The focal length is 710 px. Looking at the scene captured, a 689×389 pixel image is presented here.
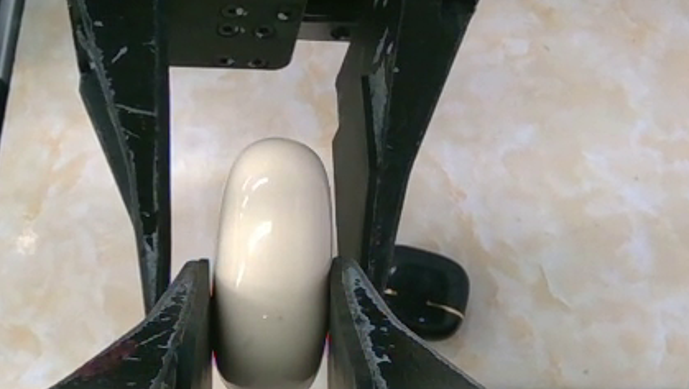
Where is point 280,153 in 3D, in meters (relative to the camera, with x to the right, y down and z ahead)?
(-0.013, -0.009, 0.146)

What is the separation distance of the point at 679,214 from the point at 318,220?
320mm

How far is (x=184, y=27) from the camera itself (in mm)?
180

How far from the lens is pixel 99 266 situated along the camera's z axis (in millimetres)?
382

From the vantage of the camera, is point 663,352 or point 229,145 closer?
point 663,352

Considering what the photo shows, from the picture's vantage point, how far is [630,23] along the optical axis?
45.7cm

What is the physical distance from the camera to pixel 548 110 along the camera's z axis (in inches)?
16.86

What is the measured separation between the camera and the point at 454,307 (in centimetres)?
35.2

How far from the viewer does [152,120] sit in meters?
0.15

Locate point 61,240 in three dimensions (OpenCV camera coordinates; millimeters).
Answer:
(-158, 26, 389)

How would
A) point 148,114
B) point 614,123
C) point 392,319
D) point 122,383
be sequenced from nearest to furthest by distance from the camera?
point 122,383
point 392,319
point 148,114
point 614,123

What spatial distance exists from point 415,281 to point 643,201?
0.14 metres

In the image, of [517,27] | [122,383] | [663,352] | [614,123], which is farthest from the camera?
[517,27]

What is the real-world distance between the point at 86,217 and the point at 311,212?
0.960 ft

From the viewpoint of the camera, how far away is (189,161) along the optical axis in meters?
0.41

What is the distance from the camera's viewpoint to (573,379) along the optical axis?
0.36 meters

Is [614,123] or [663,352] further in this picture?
[614,123]

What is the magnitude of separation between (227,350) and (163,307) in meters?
0.02

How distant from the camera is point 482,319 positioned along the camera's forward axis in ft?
1.22

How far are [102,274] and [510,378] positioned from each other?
0.22 metres

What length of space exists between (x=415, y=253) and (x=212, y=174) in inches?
4.98

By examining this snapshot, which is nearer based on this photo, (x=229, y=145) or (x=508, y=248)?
(x=508, y=248)

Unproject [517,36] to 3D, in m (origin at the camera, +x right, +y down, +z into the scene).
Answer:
(0.108, -0.099, 0.453)
